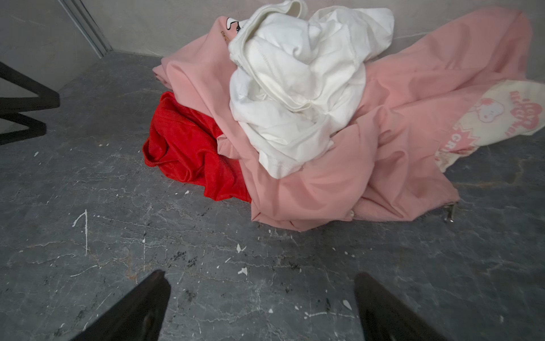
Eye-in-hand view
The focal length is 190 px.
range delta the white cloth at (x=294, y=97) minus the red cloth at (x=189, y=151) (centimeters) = -3.6
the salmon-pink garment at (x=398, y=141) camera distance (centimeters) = 19.3
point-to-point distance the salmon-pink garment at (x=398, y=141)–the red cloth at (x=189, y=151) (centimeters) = 25.0
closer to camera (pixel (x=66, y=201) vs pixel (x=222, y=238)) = pixel (x=222, y=238)
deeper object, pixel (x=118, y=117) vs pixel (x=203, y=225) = pixel (x=118, y=117)
